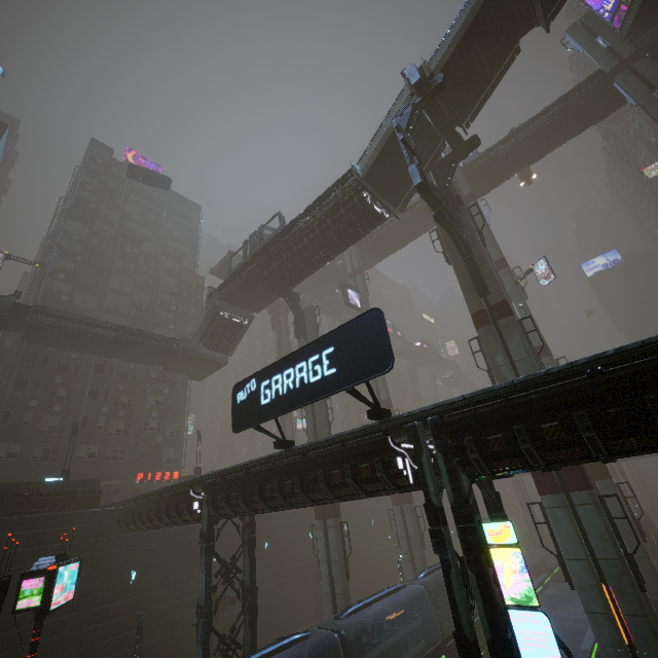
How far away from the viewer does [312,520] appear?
37.6 m

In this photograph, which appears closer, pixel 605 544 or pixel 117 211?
pixel 605 544

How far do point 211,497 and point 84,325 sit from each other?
22.1 metres

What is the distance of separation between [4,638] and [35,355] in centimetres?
2376

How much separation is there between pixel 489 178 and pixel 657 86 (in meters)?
14.5

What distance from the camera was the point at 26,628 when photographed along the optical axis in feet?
64.6

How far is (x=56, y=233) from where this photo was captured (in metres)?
43.4

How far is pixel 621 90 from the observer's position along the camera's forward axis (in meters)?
28.0

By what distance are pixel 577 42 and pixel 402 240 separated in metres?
25.0

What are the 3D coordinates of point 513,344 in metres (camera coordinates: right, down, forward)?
(10.23, 0.88, 18.23)

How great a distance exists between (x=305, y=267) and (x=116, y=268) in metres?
30.2

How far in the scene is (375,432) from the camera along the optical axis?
1192 cm

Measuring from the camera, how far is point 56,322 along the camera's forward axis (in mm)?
27984

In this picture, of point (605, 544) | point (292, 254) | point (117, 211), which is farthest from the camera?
point (117, 211)

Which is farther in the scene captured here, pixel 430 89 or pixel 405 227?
pixel 405 227

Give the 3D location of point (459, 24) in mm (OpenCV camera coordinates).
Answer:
(8085, -18951, 20453)

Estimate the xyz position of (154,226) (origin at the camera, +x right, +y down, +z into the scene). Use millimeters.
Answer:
(-27660, -16237, 52219)

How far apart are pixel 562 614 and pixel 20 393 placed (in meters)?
53.6

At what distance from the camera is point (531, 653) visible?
24.7 feet

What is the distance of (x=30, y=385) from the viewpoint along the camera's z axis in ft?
105

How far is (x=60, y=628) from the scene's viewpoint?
20641 mm

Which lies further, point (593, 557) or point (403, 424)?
point (593, 557)

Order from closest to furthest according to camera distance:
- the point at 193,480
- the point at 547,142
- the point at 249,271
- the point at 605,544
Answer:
1. the point at 605,544
2. the point at 193,480
3. the point at 249,271
4. the point at 547,142
